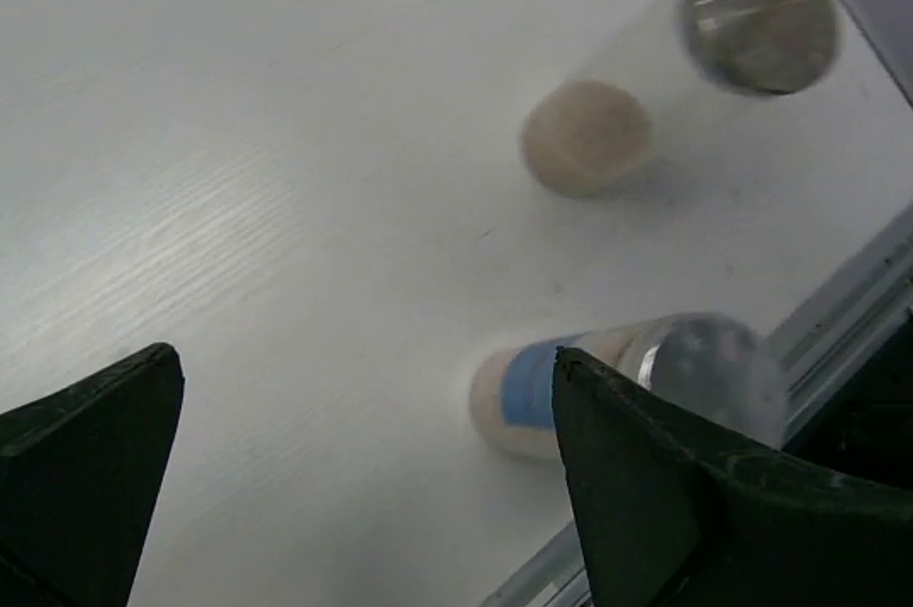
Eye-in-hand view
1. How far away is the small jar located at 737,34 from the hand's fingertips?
0.202 meters
